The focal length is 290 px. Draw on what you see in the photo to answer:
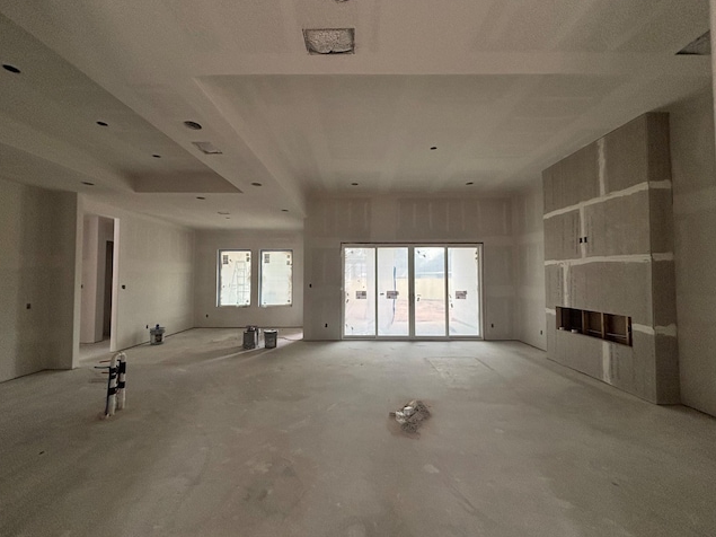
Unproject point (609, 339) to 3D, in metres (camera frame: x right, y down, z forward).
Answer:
(3.49, 0.97, 4.06)

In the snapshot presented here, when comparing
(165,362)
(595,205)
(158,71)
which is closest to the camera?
(158,71)

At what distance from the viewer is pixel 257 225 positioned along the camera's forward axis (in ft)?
26.6

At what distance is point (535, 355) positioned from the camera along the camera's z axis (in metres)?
5.30

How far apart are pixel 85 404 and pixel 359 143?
455 cm

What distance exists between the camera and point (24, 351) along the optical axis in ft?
14.2

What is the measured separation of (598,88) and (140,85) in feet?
13.1

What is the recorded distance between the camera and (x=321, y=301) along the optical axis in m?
6.71

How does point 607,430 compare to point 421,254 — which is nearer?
point 607,430

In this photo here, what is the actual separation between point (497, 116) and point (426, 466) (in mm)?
3527

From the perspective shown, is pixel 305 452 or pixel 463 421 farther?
pixel 463 421

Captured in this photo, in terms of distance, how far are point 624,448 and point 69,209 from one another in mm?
7650

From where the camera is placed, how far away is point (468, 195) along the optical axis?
660 centimetres

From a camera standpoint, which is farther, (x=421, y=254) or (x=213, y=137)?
(x=421, y=254)

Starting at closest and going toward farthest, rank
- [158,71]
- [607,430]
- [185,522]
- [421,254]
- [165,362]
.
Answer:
[185,522] < [158,71] < [607,430] < [165,362] < [421,254]

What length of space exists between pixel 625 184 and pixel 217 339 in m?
8.02

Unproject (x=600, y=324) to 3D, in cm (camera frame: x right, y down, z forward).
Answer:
(355, 81, 429)

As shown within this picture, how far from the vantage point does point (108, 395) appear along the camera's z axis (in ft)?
9.91

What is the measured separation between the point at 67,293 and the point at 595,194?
807 cm

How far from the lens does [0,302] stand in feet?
13.3

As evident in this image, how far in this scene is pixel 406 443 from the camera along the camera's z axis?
251 centimetres

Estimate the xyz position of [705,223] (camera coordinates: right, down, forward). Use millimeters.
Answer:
(3567, -461, 3006)

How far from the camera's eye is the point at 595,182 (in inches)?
158
